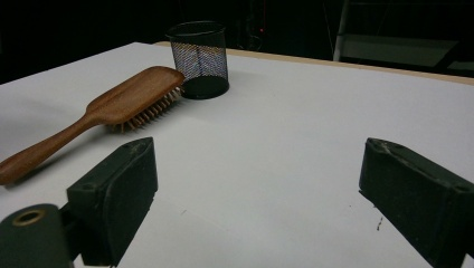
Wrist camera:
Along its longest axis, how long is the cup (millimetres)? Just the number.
125
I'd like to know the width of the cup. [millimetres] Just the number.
76
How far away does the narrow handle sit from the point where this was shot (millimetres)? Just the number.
244
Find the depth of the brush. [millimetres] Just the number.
301
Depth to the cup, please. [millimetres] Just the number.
319
